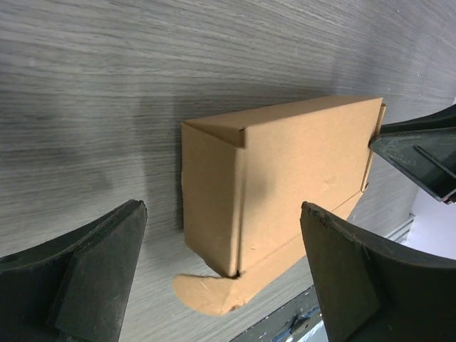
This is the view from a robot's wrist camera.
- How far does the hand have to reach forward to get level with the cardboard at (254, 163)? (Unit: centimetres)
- Estimated 1.6 centimeters.
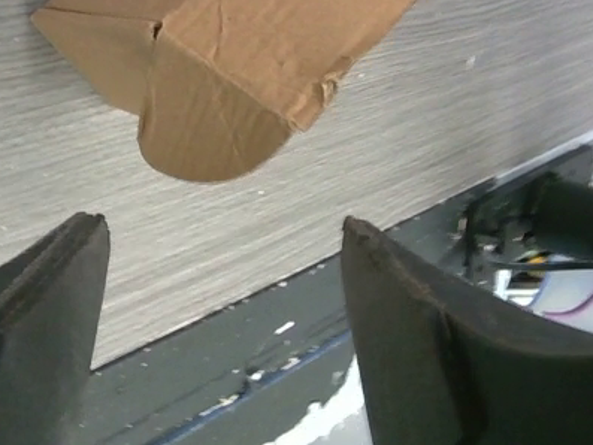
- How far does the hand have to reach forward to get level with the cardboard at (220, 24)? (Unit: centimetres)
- Estimated 4.1 centimeters.
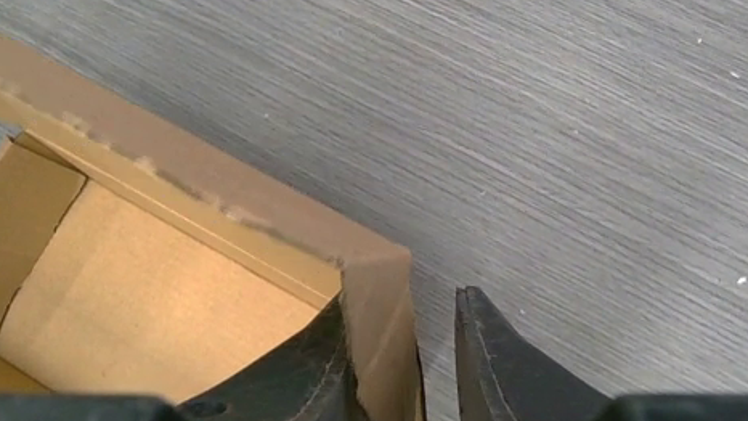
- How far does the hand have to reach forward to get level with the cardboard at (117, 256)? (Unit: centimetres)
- Estimated 8.6 centimeters.
